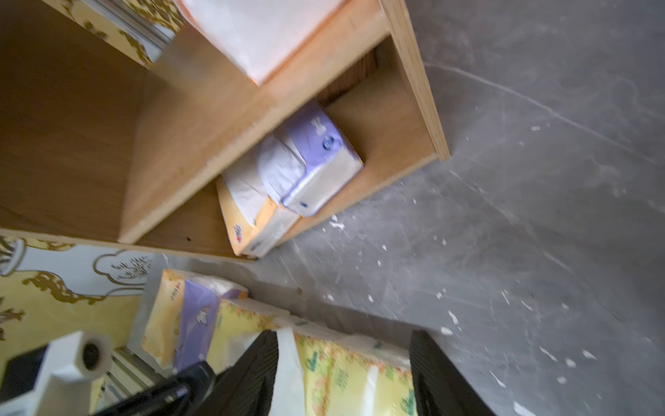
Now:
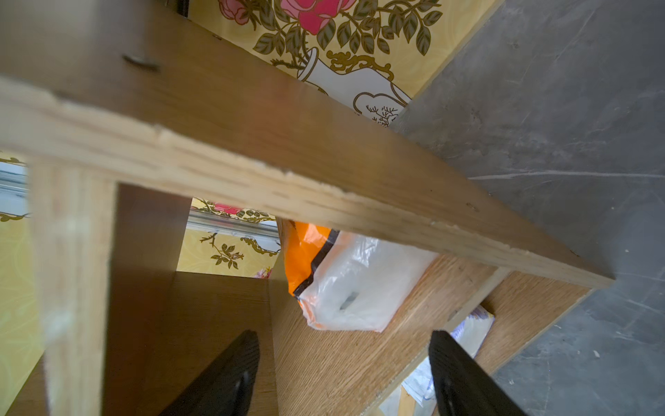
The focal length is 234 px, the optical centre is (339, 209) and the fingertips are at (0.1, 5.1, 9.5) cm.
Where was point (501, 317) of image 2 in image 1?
[368, 166]
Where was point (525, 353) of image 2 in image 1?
[371, 198]
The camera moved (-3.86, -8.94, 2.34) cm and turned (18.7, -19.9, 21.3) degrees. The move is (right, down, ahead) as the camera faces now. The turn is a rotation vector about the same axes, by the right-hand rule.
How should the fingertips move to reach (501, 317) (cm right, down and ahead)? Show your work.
Match in image 1: (368, 166)
Lens distortion: small, but non-square pixels can throw off triangulation
Estimated depth ≈ 24.0 cm
Right of the camera ≈ 16.5 cm
Down from the camera ≈ 10.4 cm
Offset = (right, down, depth) − fingertips = (16.5, 10.4, 24.0) − (0.1, 5.1, 9.5) = (16.4, 5.3, 14.5) cm
Would closing now pinch that exact spot? no
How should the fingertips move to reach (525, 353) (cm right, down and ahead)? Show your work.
Match in image 1: (371, 198)
Lens distortion: small, but non-square pixels can throw off triangulation
Estimated depth ≈ 23.2 cm
Right of the camera ≈ 18.4 cm
Down from the camera ≈ 13.4 cm
Offset = (right, down, depth) − fingertips = (18.4, 13.4, 23.2) − (0.1, 5.1, 9.5) = (18.3, 8.3, 13.7) cm
Would closing now pinch that exact spot? no
